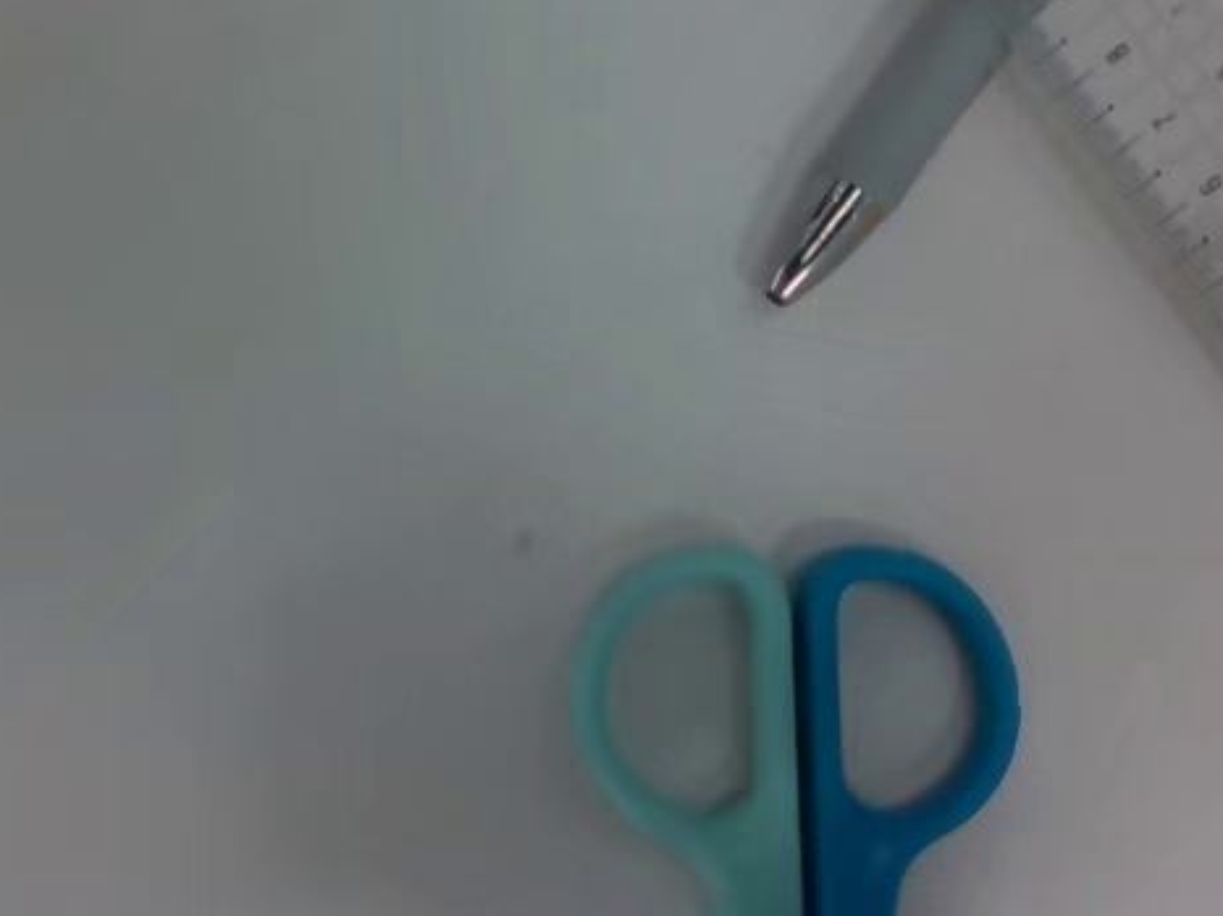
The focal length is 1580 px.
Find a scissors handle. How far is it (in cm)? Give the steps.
Position in the image: (859, 849)
Edges: (904, 553), (913, 857)
Span in the image = sqrt((913 - 904)**2 + (857 - 553)**2) = 304 px
Physical span ~ 3.4 cm
Depth = focal length * physical span / span in the image = 1580 * 3.4 / 304 = 17.7 cm
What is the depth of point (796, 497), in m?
0.19
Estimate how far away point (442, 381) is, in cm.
19.4
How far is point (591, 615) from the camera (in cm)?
19.0
